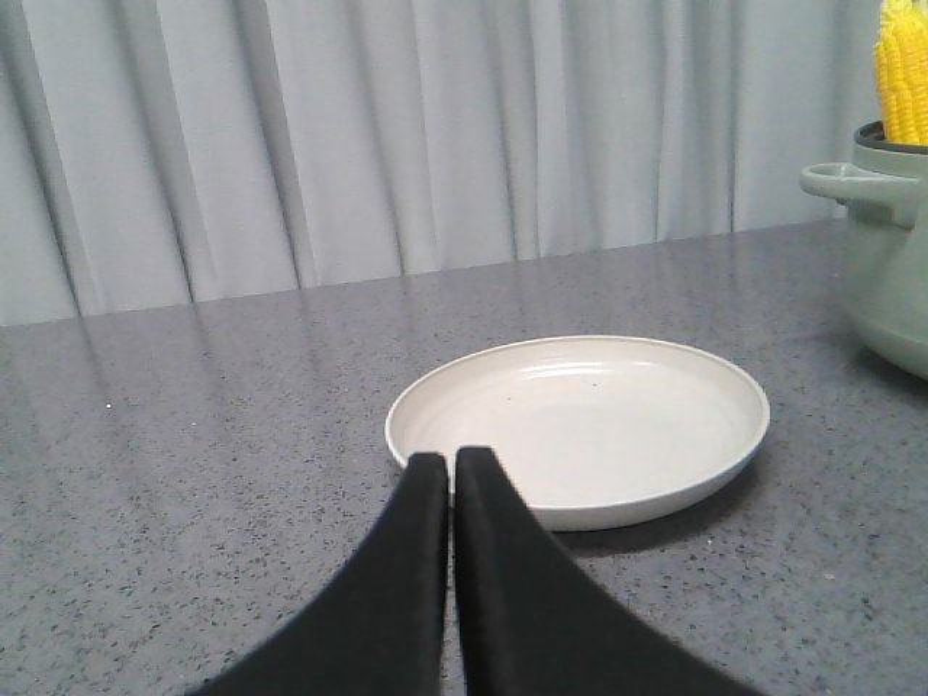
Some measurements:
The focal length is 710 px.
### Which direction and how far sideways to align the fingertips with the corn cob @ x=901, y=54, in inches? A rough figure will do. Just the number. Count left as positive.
-11

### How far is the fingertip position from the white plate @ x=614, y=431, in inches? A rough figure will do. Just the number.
11

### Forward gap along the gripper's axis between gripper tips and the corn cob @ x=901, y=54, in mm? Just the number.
335

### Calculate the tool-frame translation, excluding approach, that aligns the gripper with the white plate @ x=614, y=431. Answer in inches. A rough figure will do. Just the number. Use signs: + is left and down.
-4, 5

